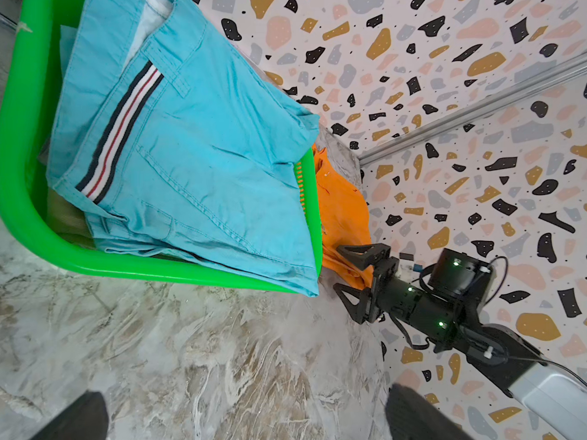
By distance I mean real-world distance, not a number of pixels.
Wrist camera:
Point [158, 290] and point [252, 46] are 19 in apart.
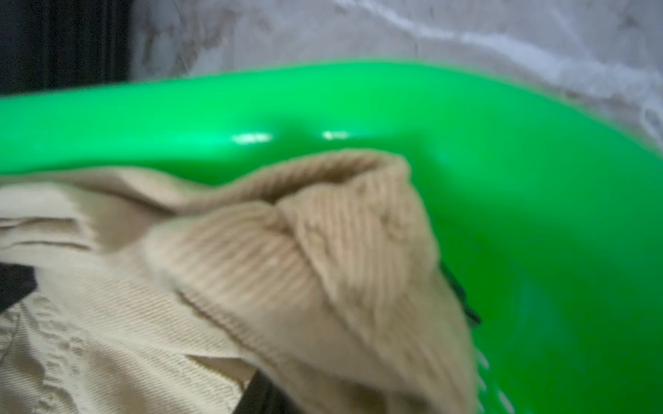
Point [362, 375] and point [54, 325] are 6 in apart.
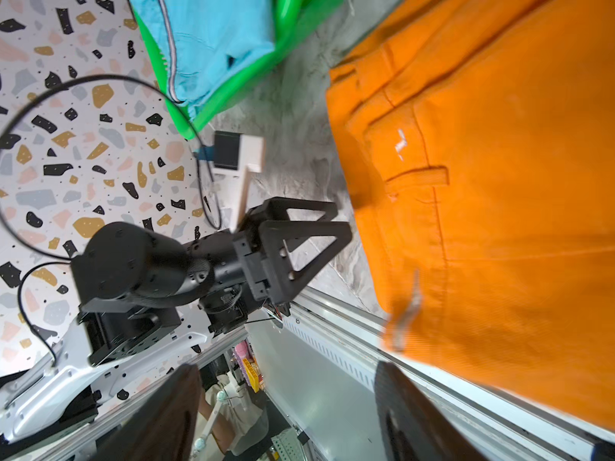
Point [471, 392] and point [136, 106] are 35 in apart.
